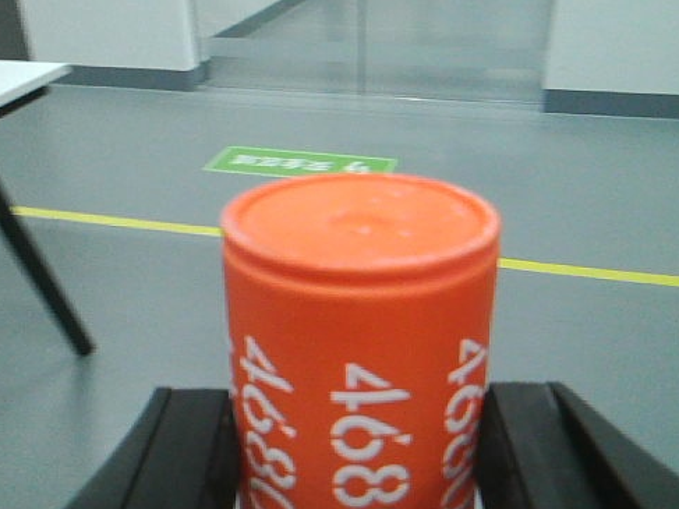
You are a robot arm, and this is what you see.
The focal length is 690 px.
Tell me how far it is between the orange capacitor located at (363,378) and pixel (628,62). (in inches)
Roughly 133.4 in.

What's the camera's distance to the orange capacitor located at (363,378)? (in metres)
Roughly 0.095 m.

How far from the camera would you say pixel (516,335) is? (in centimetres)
Roughly 174.0 cm.

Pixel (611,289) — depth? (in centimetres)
Roughly 191.0 cm.

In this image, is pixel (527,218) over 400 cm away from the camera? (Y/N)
N.

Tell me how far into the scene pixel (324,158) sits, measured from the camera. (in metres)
Roughly 2.946 m.

